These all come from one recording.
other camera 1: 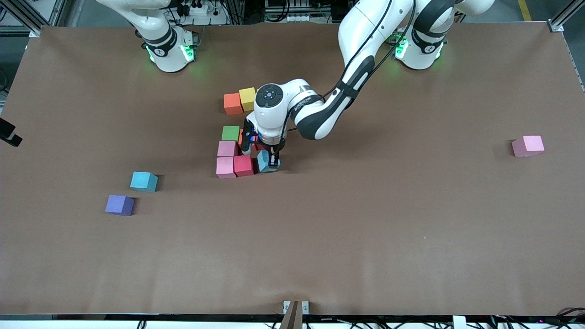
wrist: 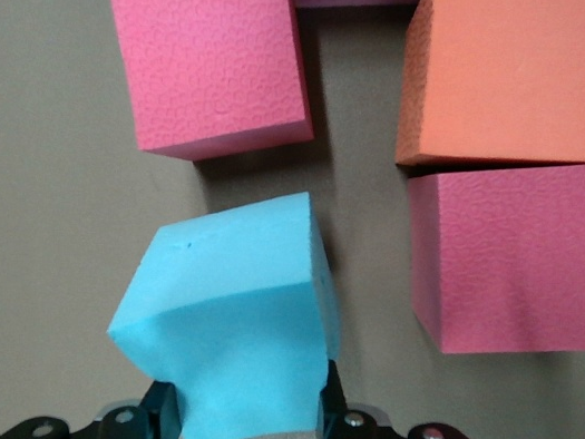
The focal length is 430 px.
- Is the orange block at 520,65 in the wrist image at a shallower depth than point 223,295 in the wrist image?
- No.
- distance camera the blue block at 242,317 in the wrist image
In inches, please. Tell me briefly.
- Close to 4.7 inches.
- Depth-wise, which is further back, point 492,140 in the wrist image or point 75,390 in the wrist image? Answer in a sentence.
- Point 75,390 in the wrist image is the farther one.
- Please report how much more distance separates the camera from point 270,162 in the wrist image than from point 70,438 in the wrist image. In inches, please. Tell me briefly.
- by 3.7 inches
